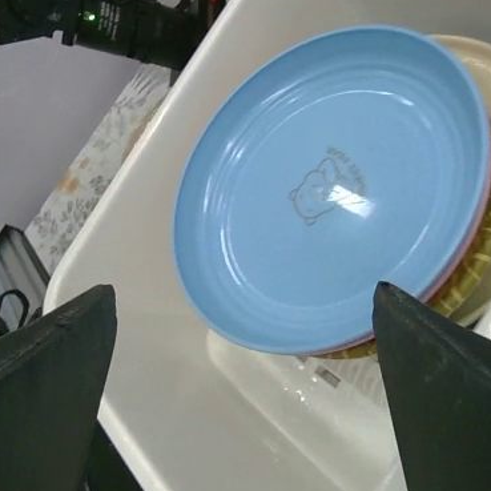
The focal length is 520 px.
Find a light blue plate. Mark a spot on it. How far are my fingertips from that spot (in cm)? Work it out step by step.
Where the fingertips would meet: pixel (244, 295), depth ~ 14.9 cm
Light blue plate: pixel (335, 178), depth ~ 30.7 cm
Ahead = object depth - fingertip depth = 30.7 - 14.9 = 15.8 cm
Right of the fingertips ~ 5.2 cm
Down from the fingertips ~ -4.8 cm
Distance = sqrt(ahead**2 + right**2 + down**2) = sqrt(15.8**2 + 5.2**2 + (-4.8)**2) = 17.3 cm
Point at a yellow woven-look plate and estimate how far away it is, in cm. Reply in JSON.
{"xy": [466, 278], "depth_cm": 24.3}
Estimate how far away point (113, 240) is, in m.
0.378
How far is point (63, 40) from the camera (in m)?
0.461
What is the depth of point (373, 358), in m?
0.354
